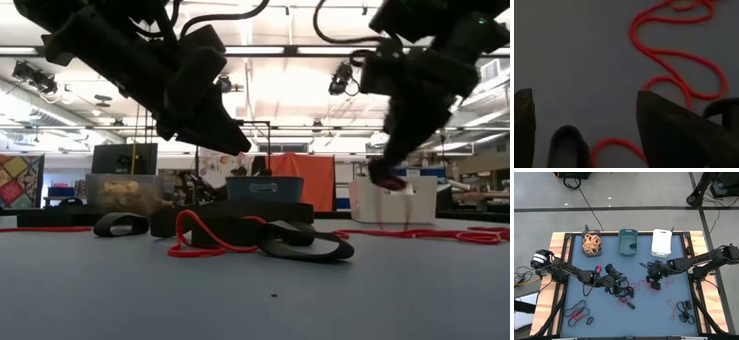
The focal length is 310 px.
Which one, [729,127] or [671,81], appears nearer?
[729,127]

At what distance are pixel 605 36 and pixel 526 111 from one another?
0.166 meters

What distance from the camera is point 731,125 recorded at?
185mm

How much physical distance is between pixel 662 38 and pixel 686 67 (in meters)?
0.030

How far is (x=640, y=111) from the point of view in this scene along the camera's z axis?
10.8 cm

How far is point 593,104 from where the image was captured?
0.698 feet

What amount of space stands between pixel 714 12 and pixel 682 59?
59mm

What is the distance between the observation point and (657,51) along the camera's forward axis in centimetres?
24.0

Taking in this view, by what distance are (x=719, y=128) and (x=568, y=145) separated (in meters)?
0.121

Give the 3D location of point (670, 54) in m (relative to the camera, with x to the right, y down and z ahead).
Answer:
(0.031, -0.022, 0.241)

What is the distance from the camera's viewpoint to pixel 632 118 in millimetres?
211

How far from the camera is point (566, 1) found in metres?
0.261

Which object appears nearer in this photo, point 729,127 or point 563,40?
point 729,127

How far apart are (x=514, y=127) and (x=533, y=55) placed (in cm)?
16.4

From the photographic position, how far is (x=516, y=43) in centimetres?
23.3

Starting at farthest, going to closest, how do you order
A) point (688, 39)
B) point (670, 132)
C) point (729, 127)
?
point (688, 39)
point (729, 127)
point (670, 132)

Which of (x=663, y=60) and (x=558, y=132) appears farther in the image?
(x=663, y=60)

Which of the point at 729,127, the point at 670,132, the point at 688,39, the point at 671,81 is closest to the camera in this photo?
the point at 670,132

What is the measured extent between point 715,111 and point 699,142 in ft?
0.404

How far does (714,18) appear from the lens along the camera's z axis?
0.866 ft

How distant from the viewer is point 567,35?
24.1 cm

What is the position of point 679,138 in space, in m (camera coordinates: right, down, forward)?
(0.012, 0.013, 0.083)

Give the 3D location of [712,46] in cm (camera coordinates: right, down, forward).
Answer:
(6.3, -2.9, 24.9)
